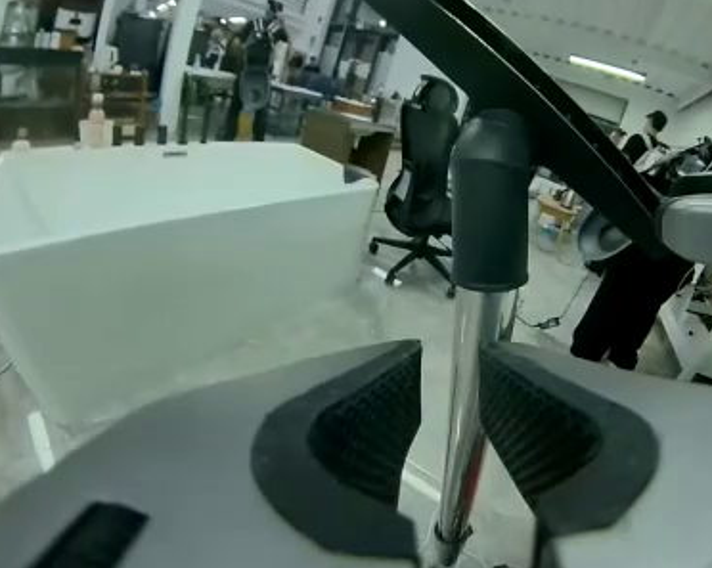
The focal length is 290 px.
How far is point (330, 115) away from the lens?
2.055m

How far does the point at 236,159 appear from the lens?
124.6cm

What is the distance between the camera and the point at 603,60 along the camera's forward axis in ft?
7.009

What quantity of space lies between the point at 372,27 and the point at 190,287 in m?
4.429

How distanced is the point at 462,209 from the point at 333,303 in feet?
4.516

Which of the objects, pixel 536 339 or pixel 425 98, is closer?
pixel 425 98

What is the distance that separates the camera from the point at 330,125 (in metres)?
2.099

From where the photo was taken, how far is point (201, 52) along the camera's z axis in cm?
287.0

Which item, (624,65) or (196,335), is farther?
(624,65)

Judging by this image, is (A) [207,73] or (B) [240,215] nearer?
(B) [240,215]

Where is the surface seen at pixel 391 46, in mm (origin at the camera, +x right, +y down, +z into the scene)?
(296, -3366, 3282)

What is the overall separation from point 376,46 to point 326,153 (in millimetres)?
2650

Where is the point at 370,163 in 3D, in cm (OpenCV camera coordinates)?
(9.9, -116.8, 271.0)

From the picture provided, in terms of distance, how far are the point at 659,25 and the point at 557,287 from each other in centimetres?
319.8

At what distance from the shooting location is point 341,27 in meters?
3.454

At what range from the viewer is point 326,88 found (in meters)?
4.187

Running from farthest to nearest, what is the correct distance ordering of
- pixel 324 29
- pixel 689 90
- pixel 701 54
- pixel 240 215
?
pixel 324 29 → pixel 689 90 → pixel 701 54 → pixel 240 215

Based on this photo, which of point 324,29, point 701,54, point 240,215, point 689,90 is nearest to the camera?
point 240,215

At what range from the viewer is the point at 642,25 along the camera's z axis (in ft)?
4.124

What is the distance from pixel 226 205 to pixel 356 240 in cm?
68.9

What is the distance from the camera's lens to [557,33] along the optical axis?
2.356 metres

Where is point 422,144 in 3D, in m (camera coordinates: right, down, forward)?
(0.307, -0.697, 1.315)

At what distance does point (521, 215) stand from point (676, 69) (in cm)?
471.7
